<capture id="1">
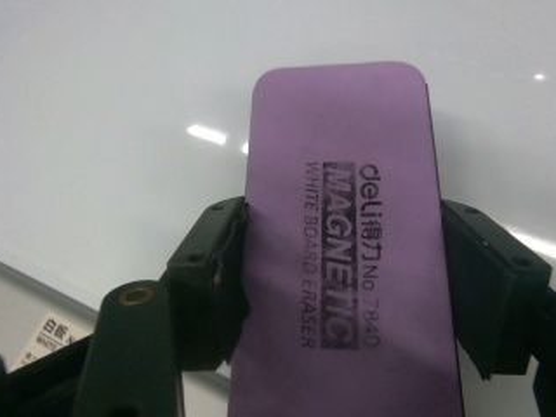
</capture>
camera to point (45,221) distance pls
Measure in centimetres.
16.0 cm

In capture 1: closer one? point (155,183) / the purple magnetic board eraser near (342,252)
the purple magnetic board eraser near (342,252)

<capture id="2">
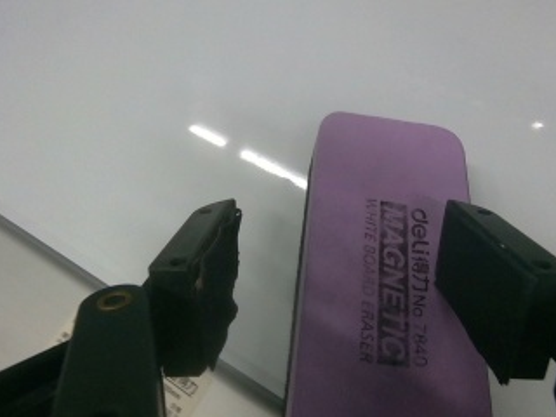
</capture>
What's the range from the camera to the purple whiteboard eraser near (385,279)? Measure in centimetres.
10.9 cm

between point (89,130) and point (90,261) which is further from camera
point (89,130)

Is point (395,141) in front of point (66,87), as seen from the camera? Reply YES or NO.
YES

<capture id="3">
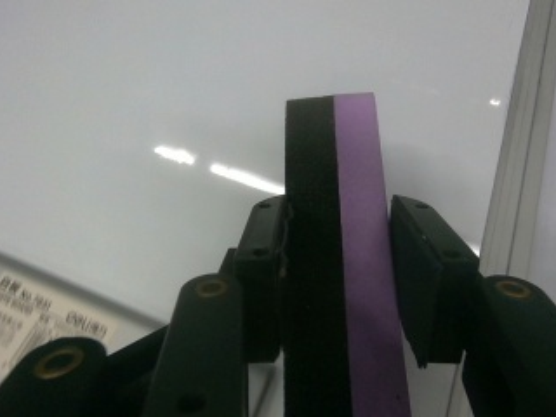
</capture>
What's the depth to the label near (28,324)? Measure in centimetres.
14.6 cm

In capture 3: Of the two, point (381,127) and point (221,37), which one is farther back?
point (221,37)

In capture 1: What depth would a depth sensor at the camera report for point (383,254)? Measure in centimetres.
8.1 cm

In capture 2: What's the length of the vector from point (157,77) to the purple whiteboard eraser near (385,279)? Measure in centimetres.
14.8 cm

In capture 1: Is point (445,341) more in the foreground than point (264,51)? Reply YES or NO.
YES

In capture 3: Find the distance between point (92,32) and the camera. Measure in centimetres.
21.7 cm

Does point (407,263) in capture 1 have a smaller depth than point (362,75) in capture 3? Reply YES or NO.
YES

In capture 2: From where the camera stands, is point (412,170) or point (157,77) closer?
point (412,170)

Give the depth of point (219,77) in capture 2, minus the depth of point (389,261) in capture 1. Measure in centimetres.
10.3 cm

